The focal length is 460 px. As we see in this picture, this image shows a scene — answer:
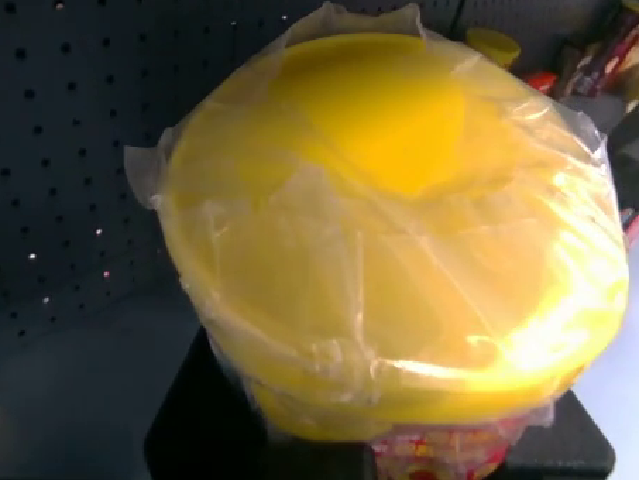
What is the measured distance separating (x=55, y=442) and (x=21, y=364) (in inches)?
2.98

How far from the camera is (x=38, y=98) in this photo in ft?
0.906

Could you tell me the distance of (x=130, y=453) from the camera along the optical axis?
0.338m

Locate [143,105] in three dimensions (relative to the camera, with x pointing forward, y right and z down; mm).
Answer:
(333, -127, -97)

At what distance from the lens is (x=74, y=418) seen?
34.8cm

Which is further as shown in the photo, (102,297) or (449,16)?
(449,16)

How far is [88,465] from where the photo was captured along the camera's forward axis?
12.87 inches

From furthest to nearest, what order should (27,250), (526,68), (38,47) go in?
(526,68) > (27,250) > (38,47)

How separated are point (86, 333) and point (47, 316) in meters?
0.036

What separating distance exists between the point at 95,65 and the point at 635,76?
127.9 centimetres

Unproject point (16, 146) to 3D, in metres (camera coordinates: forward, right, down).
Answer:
(0.283, -0.188, -0.058)

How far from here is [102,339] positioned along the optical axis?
40.0 centimetres

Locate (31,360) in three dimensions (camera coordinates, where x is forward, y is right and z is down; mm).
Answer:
(372, -235, 99)

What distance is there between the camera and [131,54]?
0.302 m

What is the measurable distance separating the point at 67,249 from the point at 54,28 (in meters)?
0.165

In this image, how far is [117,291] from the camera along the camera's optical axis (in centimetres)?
42.2

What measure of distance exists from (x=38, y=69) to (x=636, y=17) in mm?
1124

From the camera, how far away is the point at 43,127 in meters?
0.289

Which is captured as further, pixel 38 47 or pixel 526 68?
pixel 526 68

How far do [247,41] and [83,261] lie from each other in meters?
0.221

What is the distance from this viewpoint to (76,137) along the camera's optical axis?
1.013 feet

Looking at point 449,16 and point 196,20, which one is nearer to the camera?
point 196,20

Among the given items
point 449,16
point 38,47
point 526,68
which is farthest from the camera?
point 526,68
